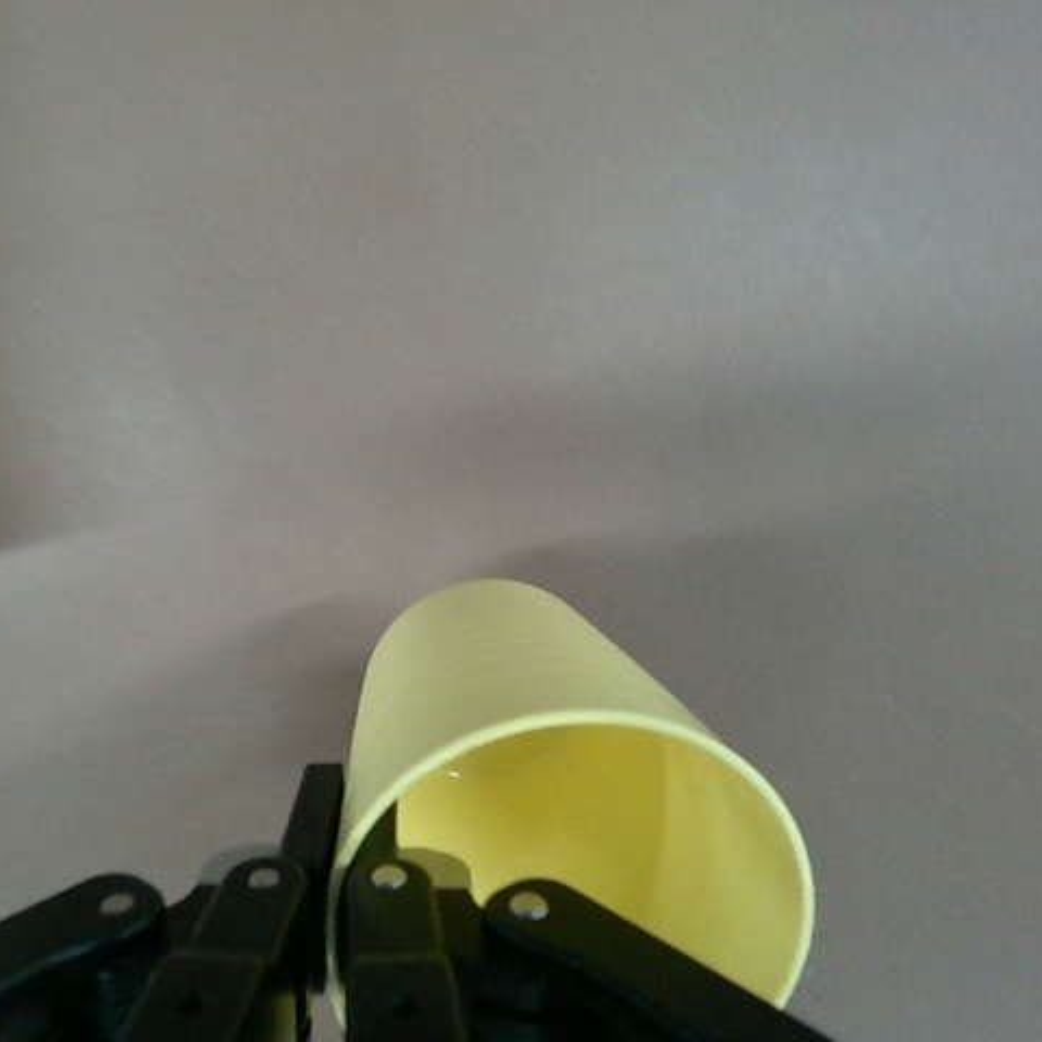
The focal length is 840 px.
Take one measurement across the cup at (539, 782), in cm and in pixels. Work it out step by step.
Real size ≈ 6.8 cm
Edge pixels: (348, 763), (787, 808)
Size in pixels = √((787 − 348)² + (808 − 763)²) = 441 px
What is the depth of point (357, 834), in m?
0.13
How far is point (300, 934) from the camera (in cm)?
11.3
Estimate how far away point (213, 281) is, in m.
0.24
